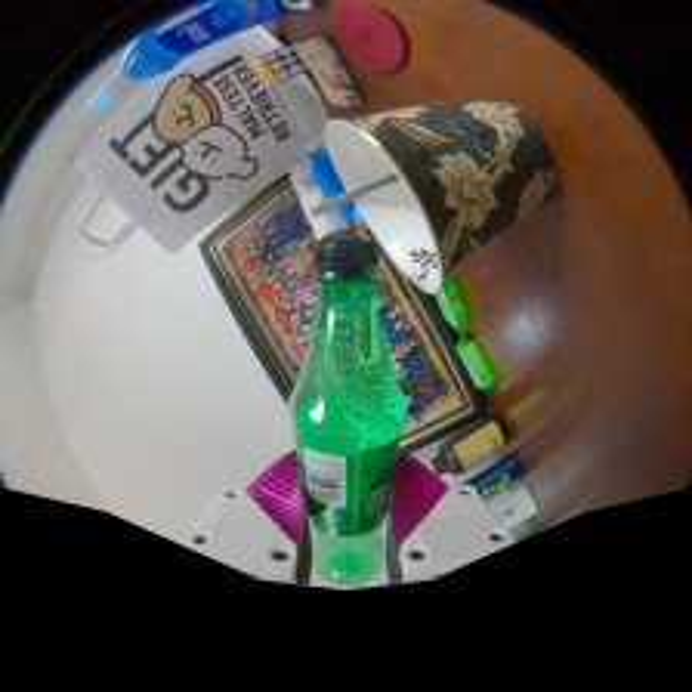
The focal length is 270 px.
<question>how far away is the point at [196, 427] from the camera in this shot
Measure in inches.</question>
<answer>Approx. 25.4 inches.</answer>
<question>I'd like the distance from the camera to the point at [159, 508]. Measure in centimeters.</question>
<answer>Approx. 73.0 centimeters.</answer>
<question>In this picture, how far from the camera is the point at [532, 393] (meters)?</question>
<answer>Approx. 0.252 meters.</answer>
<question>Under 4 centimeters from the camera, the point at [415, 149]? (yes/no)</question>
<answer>No.</answer>
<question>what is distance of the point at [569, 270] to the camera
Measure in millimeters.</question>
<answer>Approx. 114 millimeters.</answer>
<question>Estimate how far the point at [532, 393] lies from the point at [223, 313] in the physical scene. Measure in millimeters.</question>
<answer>Approx. 618 millimeters.</answer>
